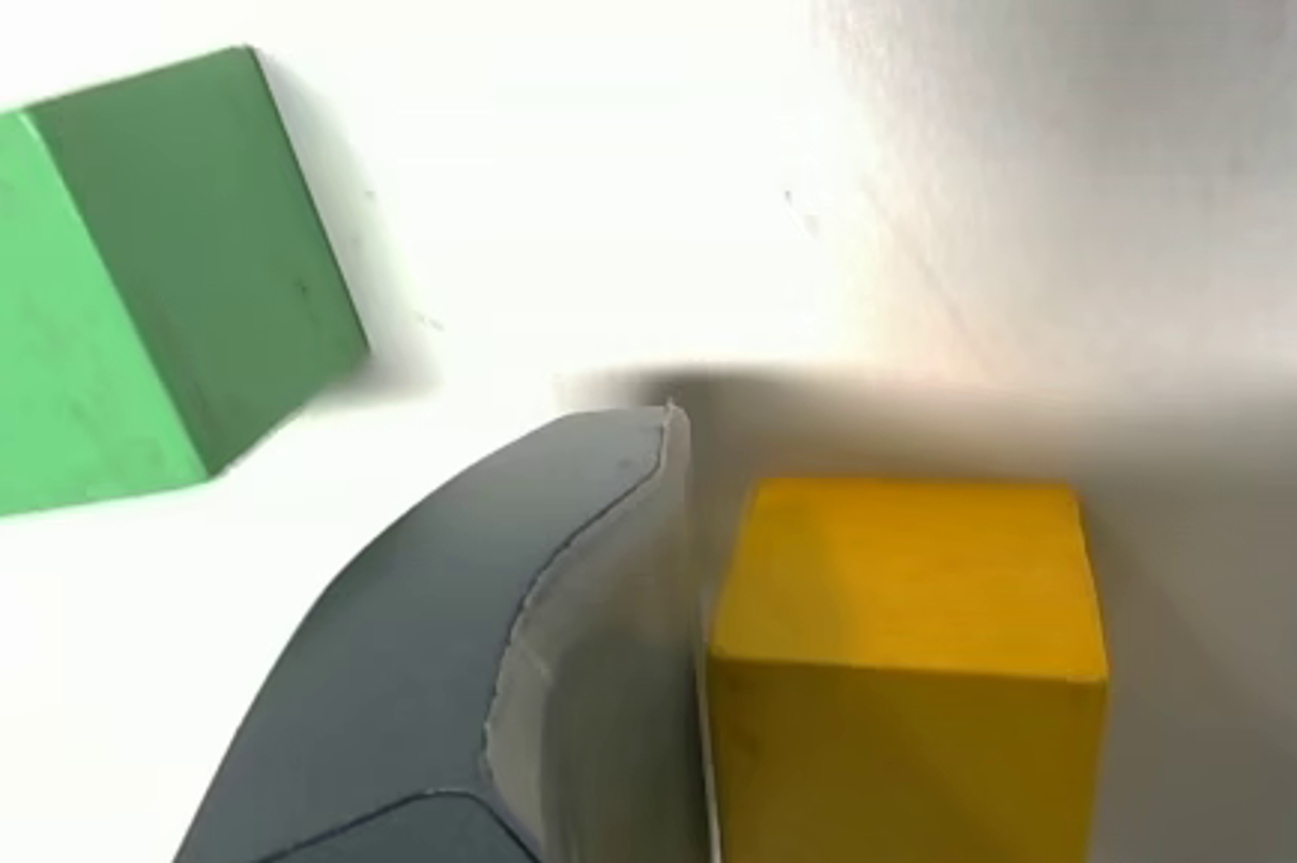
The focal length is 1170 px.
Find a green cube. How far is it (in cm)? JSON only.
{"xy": [43, 291], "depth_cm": 11.3}
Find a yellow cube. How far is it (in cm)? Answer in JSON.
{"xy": [909, 688], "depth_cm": 11.6}
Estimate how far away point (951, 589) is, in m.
0.126
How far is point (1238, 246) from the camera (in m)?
0.126
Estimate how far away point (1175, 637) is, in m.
0.152
